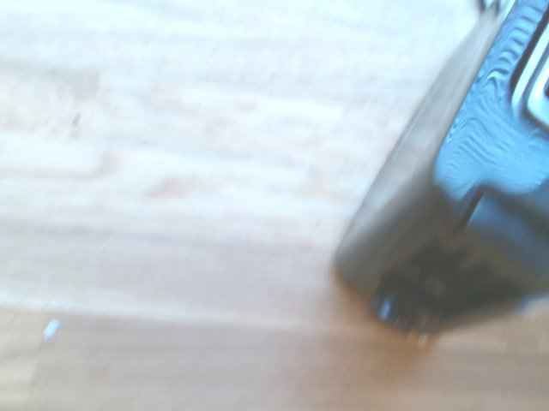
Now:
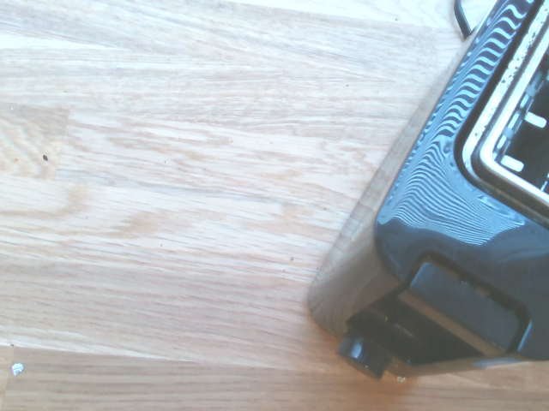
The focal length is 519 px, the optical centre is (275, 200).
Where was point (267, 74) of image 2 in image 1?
[292, 44]
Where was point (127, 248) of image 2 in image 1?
[157, 211]
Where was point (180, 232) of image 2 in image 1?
[209, 196]
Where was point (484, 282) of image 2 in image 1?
[537, 218]
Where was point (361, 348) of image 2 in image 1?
[391, 304]
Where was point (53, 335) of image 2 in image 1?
[86, 294]
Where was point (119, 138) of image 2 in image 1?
[148, 104]
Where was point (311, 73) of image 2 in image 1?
[336, 43]
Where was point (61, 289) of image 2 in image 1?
[93, 250]
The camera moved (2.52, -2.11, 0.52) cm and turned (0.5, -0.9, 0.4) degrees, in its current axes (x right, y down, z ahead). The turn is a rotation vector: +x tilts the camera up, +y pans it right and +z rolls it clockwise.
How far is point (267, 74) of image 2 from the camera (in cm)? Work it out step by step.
In image 1: (292, 44)
Lens distortion: small
Without the rotation = (292, 44) rotated by (-0.5, 0.9, -0.4) degrees = (299, 49)
Disparity in x = 299 - 267 = 32 px
Pixels from centre = 299 - 275 = 24 px
Depth = (focal length * move right - pixels from centre * move ahead) / disparity = (519 * 2.52 - 24 * 0.52) / 32 = (1307.88 - 12.48) / 32 = 1295.4 / 32 = 40.5 cm
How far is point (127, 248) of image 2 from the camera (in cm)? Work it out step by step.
In image 1: (157, 211)
Lens distortion: small
Without the rotation = (157, 211) rotated by (-0.5, 0.9, -0.4) degrees = (166, 216)
Disparity in x = 166 - 127 = 39 px
Pixels from centre = 166 - 275 = -109 px
Depth = (focal length * move right - pixels from centre * move ahead) / disparity = (519 * 2.52 - (-109) * 0.52) / 39 = (1307.88 - (-56.68)) / 39 = 1364.56 / 39 = 35.0 cm
